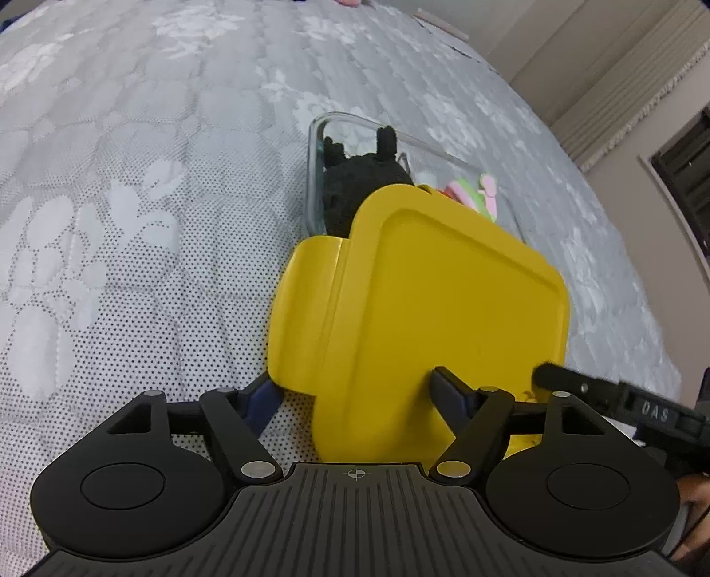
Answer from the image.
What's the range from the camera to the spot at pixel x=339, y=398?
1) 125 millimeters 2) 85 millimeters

1)

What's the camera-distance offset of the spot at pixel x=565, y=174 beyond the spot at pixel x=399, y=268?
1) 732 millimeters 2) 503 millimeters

2)

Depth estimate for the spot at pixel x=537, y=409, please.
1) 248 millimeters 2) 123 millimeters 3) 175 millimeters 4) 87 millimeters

4)

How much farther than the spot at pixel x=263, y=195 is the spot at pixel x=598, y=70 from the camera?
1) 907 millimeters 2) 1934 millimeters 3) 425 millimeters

1)

